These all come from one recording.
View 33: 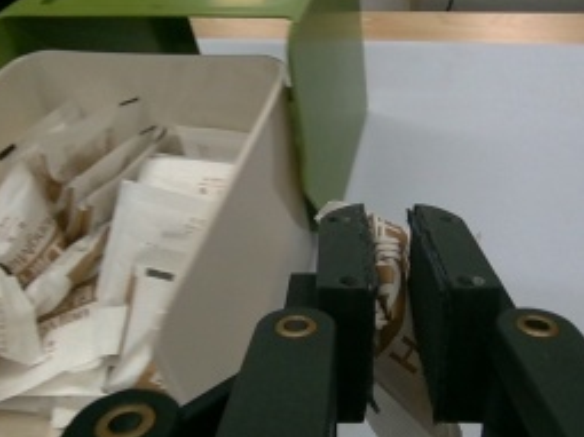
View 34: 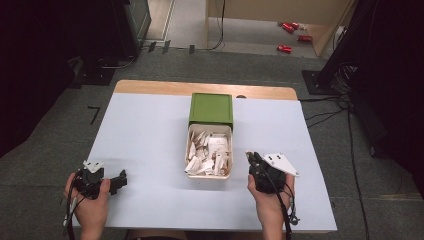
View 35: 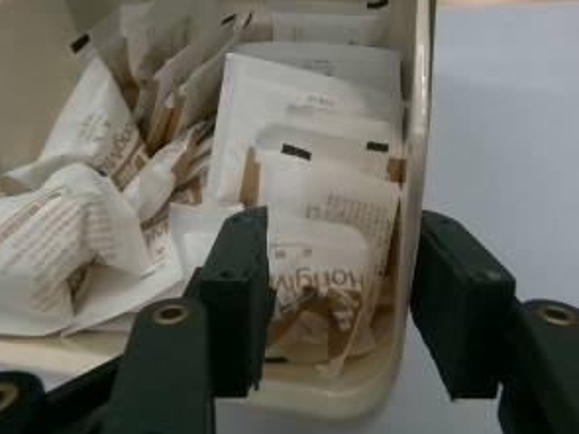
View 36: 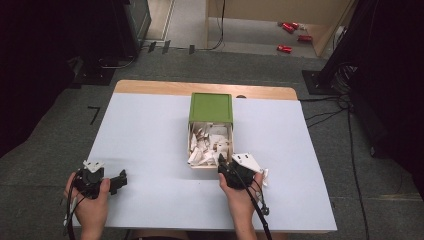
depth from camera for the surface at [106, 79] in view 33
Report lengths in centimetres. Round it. 24 centimeters.
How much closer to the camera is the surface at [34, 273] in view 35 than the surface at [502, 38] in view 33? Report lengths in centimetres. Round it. 31 centimeters.
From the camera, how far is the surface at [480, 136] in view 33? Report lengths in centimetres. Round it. 32 centimeters.
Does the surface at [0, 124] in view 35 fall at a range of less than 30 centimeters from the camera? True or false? True.
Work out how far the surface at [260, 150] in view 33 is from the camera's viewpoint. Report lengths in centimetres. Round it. 17 centimeters.
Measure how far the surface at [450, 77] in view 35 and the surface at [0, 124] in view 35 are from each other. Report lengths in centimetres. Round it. 24 centimeters.
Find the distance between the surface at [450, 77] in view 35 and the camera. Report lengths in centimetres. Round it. 27 centimeters.
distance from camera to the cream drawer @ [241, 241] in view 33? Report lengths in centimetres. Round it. 17 centimeters.
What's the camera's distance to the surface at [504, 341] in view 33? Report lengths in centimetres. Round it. 7 centimeters.
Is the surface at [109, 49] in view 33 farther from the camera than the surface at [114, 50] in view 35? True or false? True.
